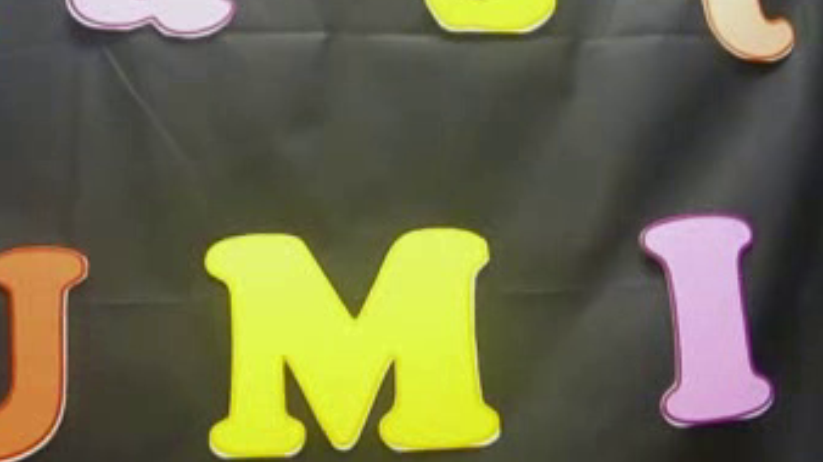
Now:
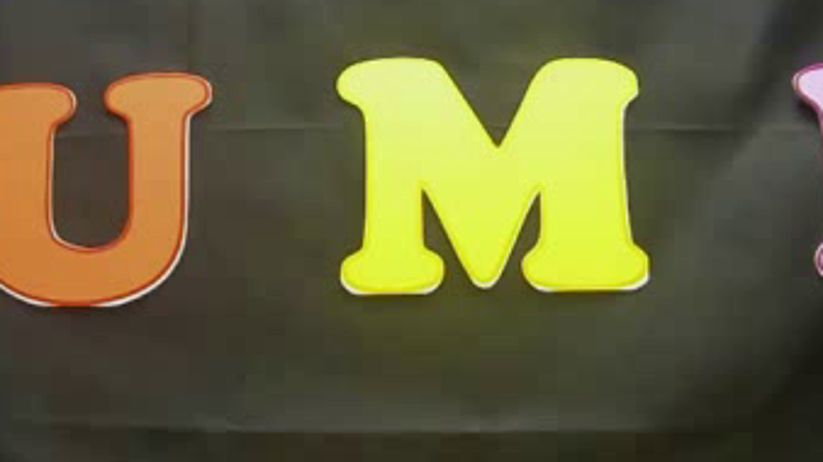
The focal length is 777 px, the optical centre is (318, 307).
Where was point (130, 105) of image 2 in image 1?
[11, 277]
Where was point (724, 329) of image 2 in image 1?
out of view
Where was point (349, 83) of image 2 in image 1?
[216, 259]
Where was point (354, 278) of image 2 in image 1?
[221, 444]
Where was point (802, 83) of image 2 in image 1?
[649, 238]
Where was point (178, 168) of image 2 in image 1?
[57, 340]
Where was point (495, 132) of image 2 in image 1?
[352, 305]
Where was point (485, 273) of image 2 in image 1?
[344, 437]
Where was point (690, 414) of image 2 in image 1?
out of view
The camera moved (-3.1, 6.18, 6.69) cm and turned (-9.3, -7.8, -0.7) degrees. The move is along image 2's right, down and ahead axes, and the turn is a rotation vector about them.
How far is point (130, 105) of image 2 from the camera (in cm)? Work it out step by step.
Same point in image 1: (11, 277)
Lens distortion: too large to triangulate
Estimated depth: about 81.8 cm
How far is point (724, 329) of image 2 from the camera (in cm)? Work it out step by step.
Same point in image 1: out of view, so can't triangulate
Estimated depth: about 77.0 cm
